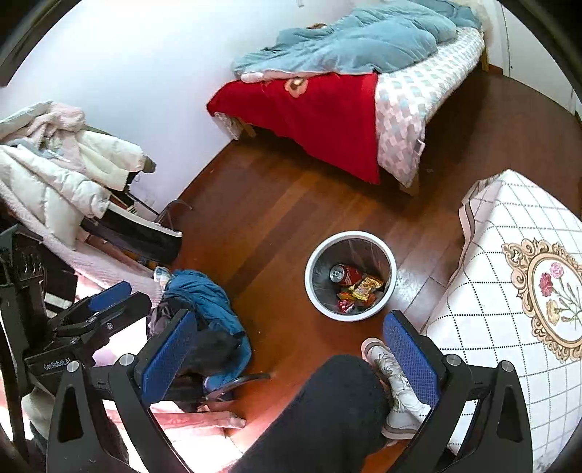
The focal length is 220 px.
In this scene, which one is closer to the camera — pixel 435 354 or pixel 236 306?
pixel 435 354

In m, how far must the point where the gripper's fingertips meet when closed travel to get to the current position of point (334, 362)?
0.276

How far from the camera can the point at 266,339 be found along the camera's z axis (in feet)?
2.842

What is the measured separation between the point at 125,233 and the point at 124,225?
0.111 ft

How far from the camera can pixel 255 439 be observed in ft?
2.195

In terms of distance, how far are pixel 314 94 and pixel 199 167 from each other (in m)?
1.251

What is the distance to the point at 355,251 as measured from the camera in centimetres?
66.7

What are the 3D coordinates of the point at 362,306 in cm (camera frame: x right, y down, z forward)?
(23.9, 19.0, 68.9)

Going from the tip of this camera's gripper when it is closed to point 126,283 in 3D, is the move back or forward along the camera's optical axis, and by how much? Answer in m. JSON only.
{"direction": "forward", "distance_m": 0.072}

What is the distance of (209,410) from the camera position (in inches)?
30.91

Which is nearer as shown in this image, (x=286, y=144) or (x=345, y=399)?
(x=345, y=399)

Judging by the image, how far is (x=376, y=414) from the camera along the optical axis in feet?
0.847

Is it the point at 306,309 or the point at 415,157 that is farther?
the point at 306,309

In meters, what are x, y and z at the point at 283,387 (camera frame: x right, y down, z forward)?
(-0.022, 0.535, 0.744)

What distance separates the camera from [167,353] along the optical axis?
76mm

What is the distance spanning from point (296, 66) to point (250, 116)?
22.10 inches

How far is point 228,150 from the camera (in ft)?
5.587

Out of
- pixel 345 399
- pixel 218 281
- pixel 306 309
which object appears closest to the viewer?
pixel 345 399

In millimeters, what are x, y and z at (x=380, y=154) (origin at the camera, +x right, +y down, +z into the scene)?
(325, -331, 706)

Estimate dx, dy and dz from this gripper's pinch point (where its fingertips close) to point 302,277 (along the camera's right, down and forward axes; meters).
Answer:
(0.055, 0.088, 0.797)

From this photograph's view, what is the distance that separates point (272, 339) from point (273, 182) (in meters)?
0.865

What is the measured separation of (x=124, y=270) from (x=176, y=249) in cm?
34.0

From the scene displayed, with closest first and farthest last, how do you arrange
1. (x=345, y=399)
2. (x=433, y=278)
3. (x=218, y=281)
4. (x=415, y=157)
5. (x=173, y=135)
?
(x=345, y=399) → (x=415, y=157) → (x=433, y=278) → (x=218, y=281) → (x=173, y=135)

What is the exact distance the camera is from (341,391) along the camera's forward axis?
282mm

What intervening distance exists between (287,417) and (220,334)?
1.638 ft

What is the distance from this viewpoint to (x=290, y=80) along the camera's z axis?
810 mm

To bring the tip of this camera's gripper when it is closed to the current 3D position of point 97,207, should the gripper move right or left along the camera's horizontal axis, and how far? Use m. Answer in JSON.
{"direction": "left", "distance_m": 0.544}
